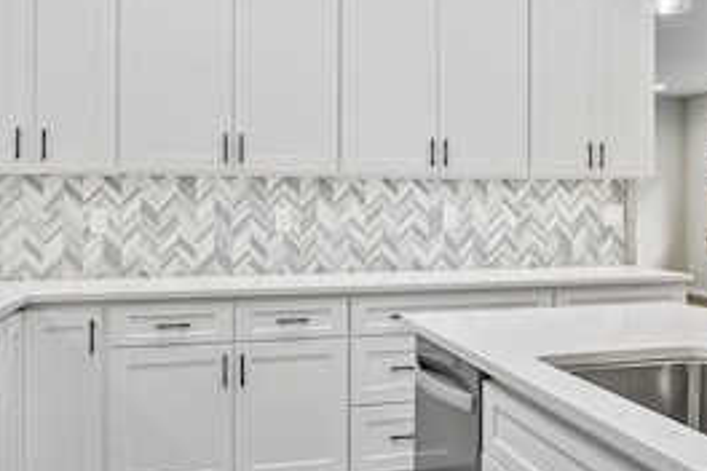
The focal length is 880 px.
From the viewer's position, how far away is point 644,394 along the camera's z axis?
1.90 metres

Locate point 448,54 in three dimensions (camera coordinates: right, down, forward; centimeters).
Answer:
(46, -85, 414)

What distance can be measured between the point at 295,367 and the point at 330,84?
4.20ft

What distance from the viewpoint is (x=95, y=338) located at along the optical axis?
3.53m

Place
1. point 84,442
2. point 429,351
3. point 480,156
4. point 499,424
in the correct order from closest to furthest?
point 499,424
point 429,351
point 84,442
point 480,156

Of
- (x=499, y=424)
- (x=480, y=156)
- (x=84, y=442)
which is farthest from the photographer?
(x=480, y=156)

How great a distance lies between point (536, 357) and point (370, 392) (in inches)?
77.5

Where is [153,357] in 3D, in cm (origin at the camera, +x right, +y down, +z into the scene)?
(-75, 47, 357)

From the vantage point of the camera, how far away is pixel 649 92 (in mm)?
4355

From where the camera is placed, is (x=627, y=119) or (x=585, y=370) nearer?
(x=585, y=370)

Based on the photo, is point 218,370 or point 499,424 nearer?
point 499,424

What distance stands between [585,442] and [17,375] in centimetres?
252

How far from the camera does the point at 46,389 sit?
351 cm

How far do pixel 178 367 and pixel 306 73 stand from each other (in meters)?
1.39

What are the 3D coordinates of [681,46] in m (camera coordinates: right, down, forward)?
(2.98, -1.72, 7.66)

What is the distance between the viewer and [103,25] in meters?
3.85

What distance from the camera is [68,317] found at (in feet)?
11.5

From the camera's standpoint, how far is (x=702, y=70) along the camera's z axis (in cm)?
896

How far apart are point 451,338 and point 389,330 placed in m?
1.63

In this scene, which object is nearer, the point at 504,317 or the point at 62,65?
the point at 504,317

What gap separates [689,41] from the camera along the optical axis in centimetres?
746

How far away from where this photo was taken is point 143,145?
388 cm

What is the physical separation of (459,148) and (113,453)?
1.98 meters
